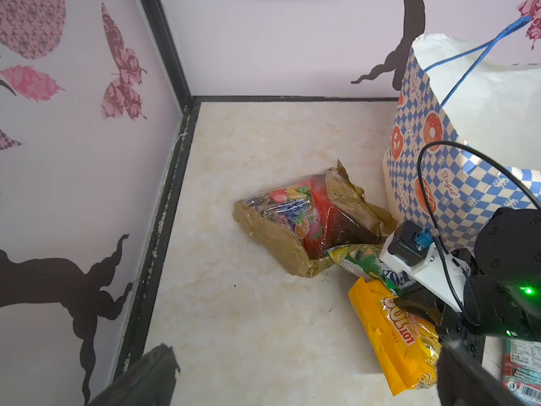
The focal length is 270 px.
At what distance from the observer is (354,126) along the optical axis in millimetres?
677

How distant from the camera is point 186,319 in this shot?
0.461m

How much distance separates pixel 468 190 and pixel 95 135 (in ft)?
1.710

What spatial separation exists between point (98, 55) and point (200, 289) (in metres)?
0.387

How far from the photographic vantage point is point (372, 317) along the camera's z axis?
346 millimetres

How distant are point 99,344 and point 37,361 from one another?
109mm

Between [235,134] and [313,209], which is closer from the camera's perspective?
[313,209]

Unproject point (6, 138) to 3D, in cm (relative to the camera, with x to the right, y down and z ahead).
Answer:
(-27.6, -6.4, 32.4)

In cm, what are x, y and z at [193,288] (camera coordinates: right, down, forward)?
(-12.9, 13.9, 48.8)

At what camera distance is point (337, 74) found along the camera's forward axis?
727 mm

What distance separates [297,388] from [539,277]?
1.121 ft

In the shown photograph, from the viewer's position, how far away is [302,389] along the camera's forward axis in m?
0.393

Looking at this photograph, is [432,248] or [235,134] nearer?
[432,248]

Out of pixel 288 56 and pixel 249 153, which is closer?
pixel 249 153

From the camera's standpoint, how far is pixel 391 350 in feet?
1.060

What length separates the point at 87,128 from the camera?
443mm

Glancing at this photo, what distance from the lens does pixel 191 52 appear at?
697 mm

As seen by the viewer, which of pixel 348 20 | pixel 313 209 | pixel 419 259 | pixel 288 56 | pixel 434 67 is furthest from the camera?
pixel 288 56

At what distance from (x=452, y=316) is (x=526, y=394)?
0.828 feet

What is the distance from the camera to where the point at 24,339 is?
0.339 metres

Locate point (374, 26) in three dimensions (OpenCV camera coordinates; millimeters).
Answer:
(253, -396, 635)

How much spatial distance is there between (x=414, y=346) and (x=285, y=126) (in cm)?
53.0

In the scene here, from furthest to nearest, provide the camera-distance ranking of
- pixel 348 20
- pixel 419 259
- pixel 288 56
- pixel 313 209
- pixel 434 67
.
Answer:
pixel 288 56 > pixel 348 20 > pixel 313 209 > pixel 434 67 > pixel 419 259
